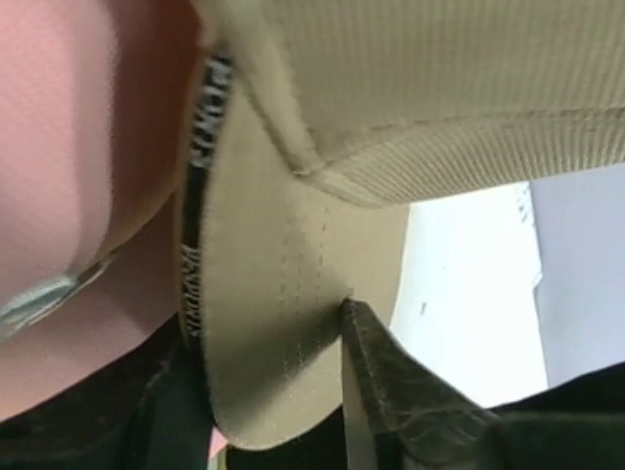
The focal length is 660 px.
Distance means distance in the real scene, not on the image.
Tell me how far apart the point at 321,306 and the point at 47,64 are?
0.093 metres

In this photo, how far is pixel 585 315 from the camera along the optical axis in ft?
2.431

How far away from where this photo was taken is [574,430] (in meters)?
0.034

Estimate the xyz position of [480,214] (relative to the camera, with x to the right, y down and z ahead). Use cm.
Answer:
(13.8, -1.6, 54.4)

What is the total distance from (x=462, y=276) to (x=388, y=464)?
47.2 cm

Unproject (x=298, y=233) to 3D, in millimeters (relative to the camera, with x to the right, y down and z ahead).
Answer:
(-3, 0, 120)

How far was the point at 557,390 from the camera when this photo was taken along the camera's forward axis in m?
0.234

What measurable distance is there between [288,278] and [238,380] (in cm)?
2.5

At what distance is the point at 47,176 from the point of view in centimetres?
6.9

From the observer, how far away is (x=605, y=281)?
0.690 m

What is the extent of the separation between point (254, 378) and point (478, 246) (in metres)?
0.440

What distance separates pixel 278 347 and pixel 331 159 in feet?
0.157

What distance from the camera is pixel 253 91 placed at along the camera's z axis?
89mm

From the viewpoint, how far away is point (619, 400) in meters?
0.226

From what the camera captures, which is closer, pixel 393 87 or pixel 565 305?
pixel 393 87

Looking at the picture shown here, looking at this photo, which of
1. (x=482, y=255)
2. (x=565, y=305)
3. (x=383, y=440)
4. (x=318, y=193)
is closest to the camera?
(x=383, y=440)

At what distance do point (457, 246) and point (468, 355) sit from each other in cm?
11.3

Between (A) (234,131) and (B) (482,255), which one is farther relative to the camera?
(B) (482,255)

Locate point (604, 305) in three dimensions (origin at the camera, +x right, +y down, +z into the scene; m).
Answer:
(0.316, 0.076, 0.711)

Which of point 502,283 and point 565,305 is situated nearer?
point 502,283

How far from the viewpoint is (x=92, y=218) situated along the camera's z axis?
3.25 inches

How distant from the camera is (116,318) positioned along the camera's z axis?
0.150m

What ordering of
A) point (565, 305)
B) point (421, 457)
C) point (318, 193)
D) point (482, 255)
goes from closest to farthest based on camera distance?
point (421, 457) < point (318, 193) < point (482, 255) < point (565, 305)
